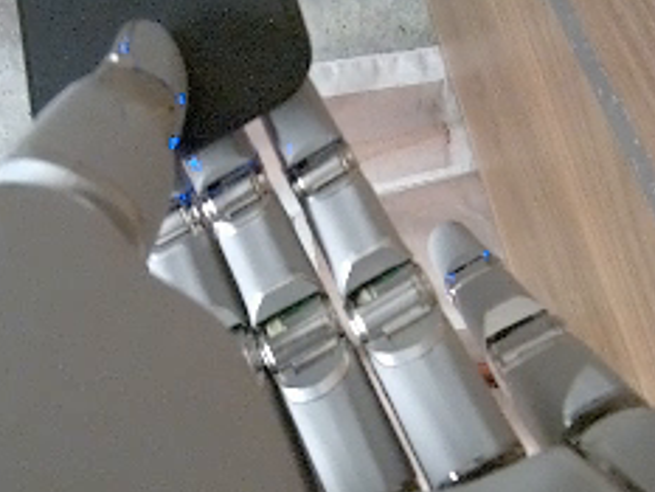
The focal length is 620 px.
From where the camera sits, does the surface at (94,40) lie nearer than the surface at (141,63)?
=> No
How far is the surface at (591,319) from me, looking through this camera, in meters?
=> 0.443 m
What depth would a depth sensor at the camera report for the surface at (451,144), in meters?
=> 0.758 m
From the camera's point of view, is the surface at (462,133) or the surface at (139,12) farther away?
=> The surface at (462,133)
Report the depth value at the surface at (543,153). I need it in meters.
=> 0.504 m
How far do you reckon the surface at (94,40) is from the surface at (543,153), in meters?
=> 0.427 m
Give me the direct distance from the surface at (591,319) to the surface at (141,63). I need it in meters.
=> 0.403 m
